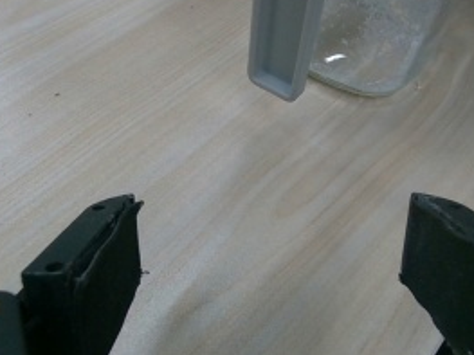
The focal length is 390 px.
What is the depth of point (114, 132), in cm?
16.2
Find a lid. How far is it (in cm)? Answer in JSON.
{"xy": [287, 27], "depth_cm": 12.4}
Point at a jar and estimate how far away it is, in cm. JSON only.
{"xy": [384, 27], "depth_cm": 20.1}
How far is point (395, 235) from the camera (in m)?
0.14
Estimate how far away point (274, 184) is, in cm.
15.0
